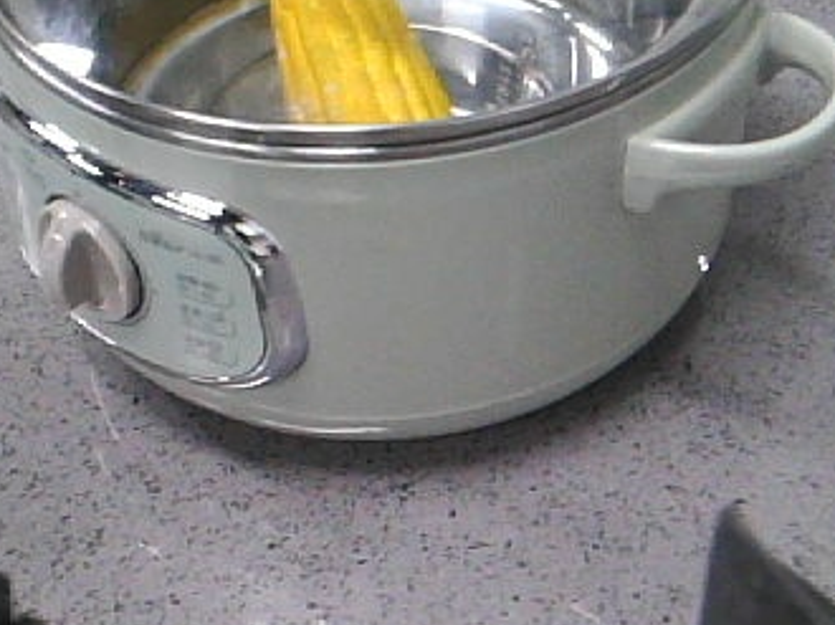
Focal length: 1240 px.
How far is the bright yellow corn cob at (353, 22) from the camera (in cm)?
43.2
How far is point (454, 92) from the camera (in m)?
0.466
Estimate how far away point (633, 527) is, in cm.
38.6
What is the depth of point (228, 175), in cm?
32.0
